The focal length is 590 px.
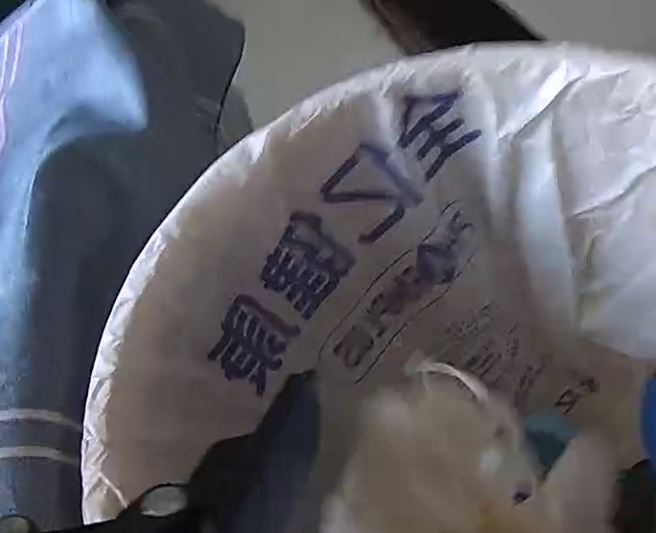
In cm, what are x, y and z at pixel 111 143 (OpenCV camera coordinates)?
(-10.6, -5.6, 26.7)

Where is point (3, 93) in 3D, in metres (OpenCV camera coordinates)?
(-0.215, -0.102, 0.326)

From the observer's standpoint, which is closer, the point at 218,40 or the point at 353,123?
the point at 353,123

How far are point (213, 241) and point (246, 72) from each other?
1.083 meters

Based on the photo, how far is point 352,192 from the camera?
0.859 ft

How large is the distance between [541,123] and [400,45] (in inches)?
37.65

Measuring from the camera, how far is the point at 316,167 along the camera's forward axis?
9.83 inches

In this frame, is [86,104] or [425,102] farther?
[86,104]

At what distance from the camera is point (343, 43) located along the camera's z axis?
1184mm

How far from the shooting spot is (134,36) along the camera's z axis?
308 mm

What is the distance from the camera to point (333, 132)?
247mm

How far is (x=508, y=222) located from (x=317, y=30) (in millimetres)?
1098

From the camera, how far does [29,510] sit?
0.523ft

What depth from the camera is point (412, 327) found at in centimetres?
30.0

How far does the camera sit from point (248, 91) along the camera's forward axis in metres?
1.181

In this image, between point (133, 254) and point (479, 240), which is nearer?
point (133, 254)

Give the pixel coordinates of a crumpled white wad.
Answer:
(475, 531)

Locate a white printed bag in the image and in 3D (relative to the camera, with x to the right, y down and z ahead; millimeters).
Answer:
(590, 224), at (124, -20, 262)

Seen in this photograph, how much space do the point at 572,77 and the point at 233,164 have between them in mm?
145
